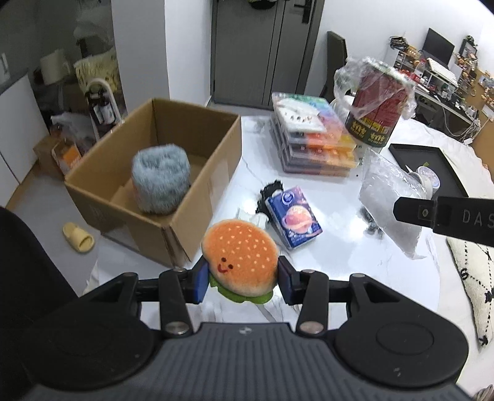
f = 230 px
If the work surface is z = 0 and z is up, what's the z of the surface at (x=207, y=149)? It's 2.6 centimetres up.
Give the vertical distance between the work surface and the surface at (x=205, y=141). Its height is 4.0 centimetres.
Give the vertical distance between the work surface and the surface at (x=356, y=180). It's 0.0 centimetres up.
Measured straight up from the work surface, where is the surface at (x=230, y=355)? Its height is 20.4 centimetres.
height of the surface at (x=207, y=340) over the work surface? Its height is 20.0 centimetres.
